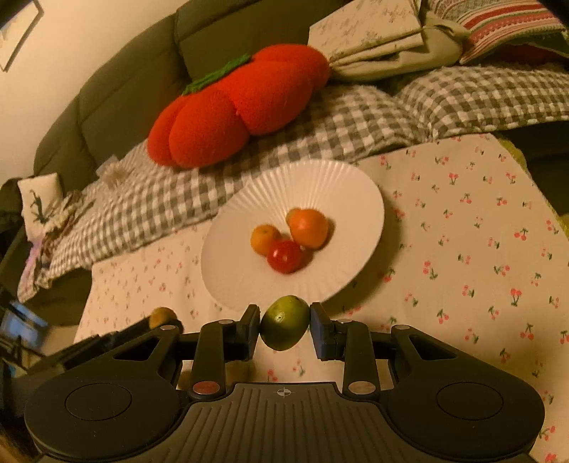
Input: depth of the green fruit near (285, 322)
(A) 12 cm (B) 6 cm (C) 1 cm (D) 3 cm
Output: A
Input: Tell me if the green fruit near (285, 322) is wider than 4 cm.
(A) No (B) Yes
Output: A
Input: Can you tell me which is farther away, the white plate or the cherry-print cloth?
(A) the white plate (B) the cherry-print cloth
Output: A
